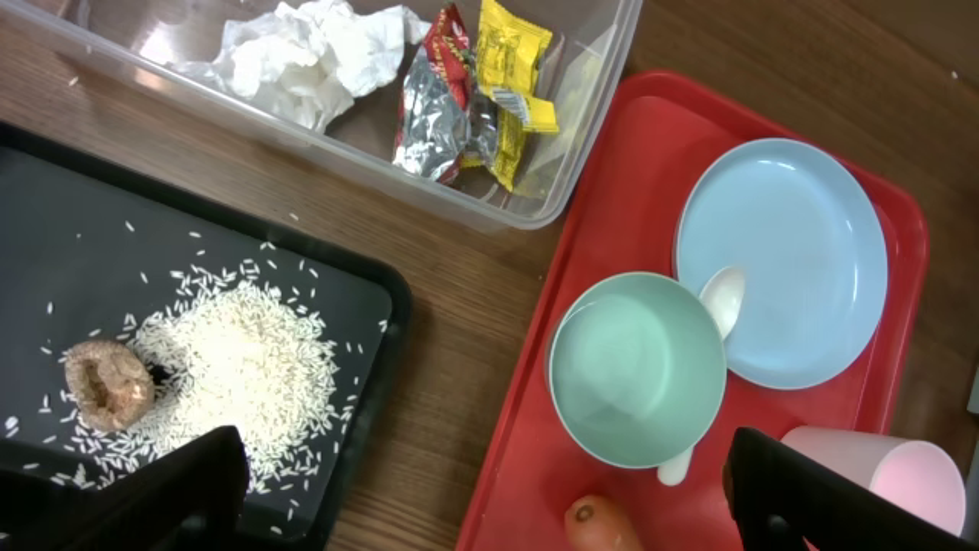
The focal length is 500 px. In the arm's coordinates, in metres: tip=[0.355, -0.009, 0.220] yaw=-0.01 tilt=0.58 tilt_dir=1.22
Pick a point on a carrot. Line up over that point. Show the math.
Carrot: pixel (603, 518)
Spot straight below the gripper: (410, 358)
Error right in the picture ≈ 0.119 m
Error up in the picture ≈ -0.097 m
Picture right, in the arm's axes = (cos(yaw), sin(yaw)) = (cos(-0.01), sin(-0.01)) = (1.000, -0.010)
Picture up, in the arm's axes = (-sin(yaw), cos(yaw)) = (0.010, 1.000)
Move = error right × picture right + error up × picture up = 0.119 × (1.000, -0.010) + (-0.097) × (0.010, 1.000) = (0.118, -0.098) m
Goal = tip + move = (0.355, -0.009) + (0.118, -0.098) = (0.473, -0.107) m
Length of the move = √(0.118² + (-0.098)²) = 0.153 m
Lined up before moving (within 0.02 m)? 0.153 ≥ 0.02, so no
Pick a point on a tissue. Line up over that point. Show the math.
Tissue: pixel (311, 55)
Spot straight below the gripper: (410, 358)
Error right in the picture ≈ -0.061 m
Error up in the picture ≈ 0.164 m
Picture right, in the arm's axes = (cos(yaw), sin(yaw)) = (cos(-0.01), sin(-0.01)) = (1.000, -0.010)
Picture up, in the arm's axes = (-sin(yaw), cos(yaw)) = (0.010, 1.000)
Move = error right × picture right + error up × picture up = -0.061 × (1.000, -0.010) + 0.164 × (0.010, 1.000) = (-0.059, 0.165) m
Goal = tip + move = (0.355, -0.009) + (-0.059, 0.165) = (0.296, 0.156) m
Length of the move = √((-0.059)² + 0.165²) = 0.175 m
Lined up before moving (within 0.02 m)? 0.175 ≥ 0.02, so no
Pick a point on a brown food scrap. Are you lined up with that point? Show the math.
Brown food scrap: pixel (110, 381)
Spot straight below the gripper: (410, 358)
Error right in the picture ≈ -0.160 m
Error up in the picture ≈ -0.010 m
Picture right, in the arm's axes = (cos(yaw), sin(yaw)) = (cos(-0.01), sin(-0.01)) = (1.000, -0.010)
Picture up, in the arm's axes = (-sin(yaw), cos(yaw)) = (0.010, 1.000)
Move = error right × picture right + error up × picture up = -0.160 × (1.000, -0.010) + (-0.010) × (0.010, 1.000) = (-0.160, -0.008) m
Goal = tip + move = (0.355, -0.009) + (-0.160, -0.008) = (0.195, -0.017) m
Length of the move = √((-0.160)² + (-0.008)²) = 0.160 m
Lined up (within 0.02 m)? 0.160 ≥ 0.02, so no
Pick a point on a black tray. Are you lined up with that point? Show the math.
Black tray: pixel (77, 259)
Spot straight below the gripper: (410, 358)
Error right in the picture ≈ -0.192 m
Error up in the picture ≈ 0.057 m
Picture right, in the arm's axes = (cos(yaw), sin(yaw)) = (cos(-0.01), sin(-0.01)) = (1.000, -0.010)
Picture up, in the arm's axes = (-sin(yaw), cos(yaw)) = (0.010, 1.000)
Move = error right × picture right + error up × picture up = -0.192 × (1.000, -0.010) + 0.057 × (0.010, 1.000) = (-0.191, 0.059) m
Goal = tip + move = (0.355, -0.009) + (-0.191, 0.059) = (0.164, 0.050) m
Length of the move = √((-0.191)² + 0.059²) = 0.200 m
Lined up (within 0.02 m)? 0.200 ≥ 0.02, so no
